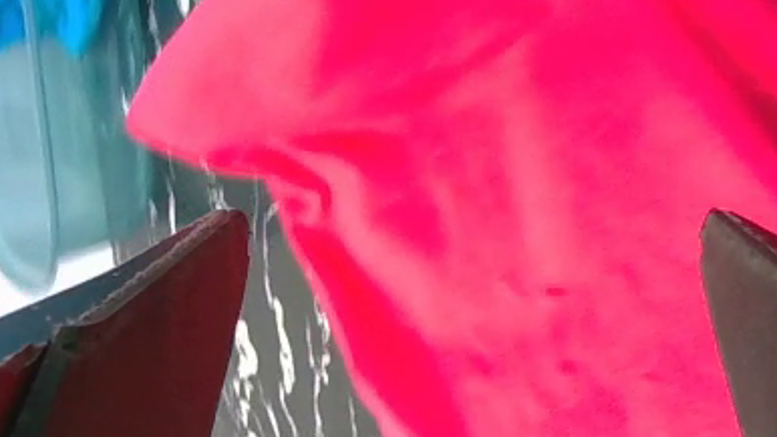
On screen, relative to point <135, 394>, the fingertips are higher.
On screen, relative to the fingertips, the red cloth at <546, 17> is higher.
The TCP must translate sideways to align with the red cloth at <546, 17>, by 0.8 in right.
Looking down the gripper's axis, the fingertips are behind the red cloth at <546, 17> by 2.9 in.
